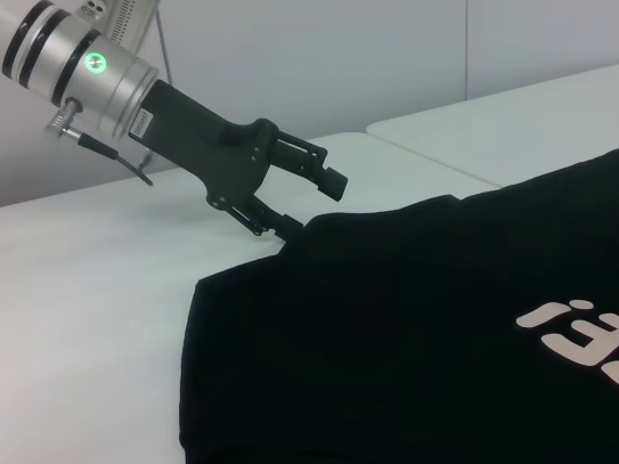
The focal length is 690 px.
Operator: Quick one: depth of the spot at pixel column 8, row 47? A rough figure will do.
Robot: 0.45 meters
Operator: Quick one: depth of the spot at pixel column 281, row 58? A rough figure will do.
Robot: 0.82 meters
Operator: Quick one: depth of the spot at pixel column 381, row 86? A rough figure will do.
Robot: 0.88 meters
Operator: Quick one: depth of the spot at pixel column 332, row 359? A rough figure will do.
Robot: 0.39 meters
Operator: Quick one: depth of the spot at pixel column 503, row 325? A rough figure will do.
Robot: 0.41 meters
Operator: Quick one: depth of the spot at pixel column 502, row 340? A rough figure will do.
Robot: 0.39 meters
